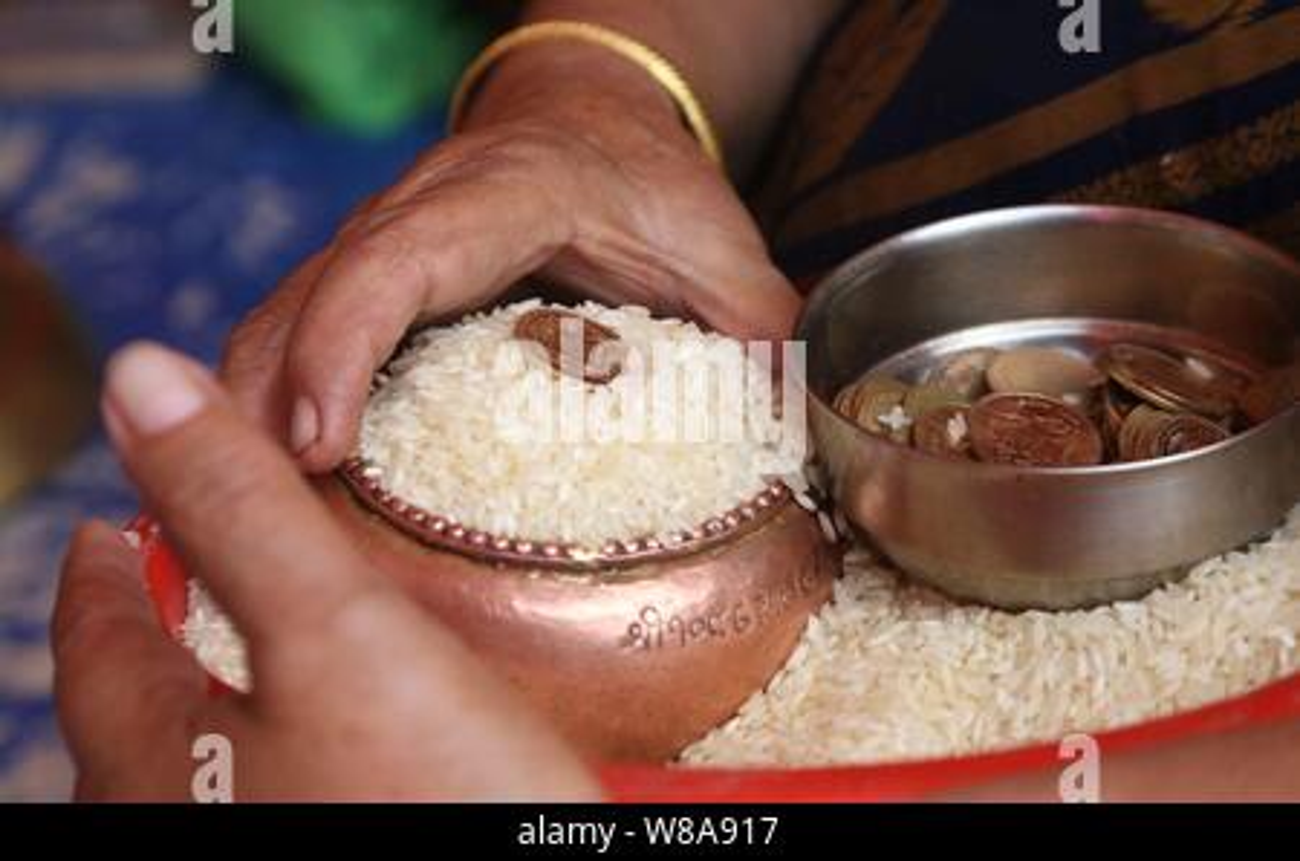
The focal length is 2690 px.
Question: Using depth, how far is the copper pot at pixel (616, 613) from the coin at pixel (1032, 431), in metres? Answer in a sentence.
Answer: Between the copper pot at pixel (616, 613) and the coin at pixel (1032, 431), the distance is 0.099 metres.

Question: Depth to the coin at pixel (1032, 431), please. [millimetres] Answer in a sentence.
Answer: Along the camera's viewing axis, the coin at pixel (1032, 431) is 569 millimetres out.

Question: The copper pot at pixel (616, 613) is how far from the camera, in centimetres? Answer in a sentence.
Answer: Along the camera's viewing axis, the copper pot at pixel (616, 613) is 54.2 centimetres out.

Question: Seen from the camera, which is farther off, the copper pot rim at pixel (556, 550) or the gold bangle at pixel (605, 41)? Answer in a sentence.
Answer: Looking at the copper pot rim at pixel (556, 550) and the gold bangle at pixel (605, 41), the one further back is the gold bangle.

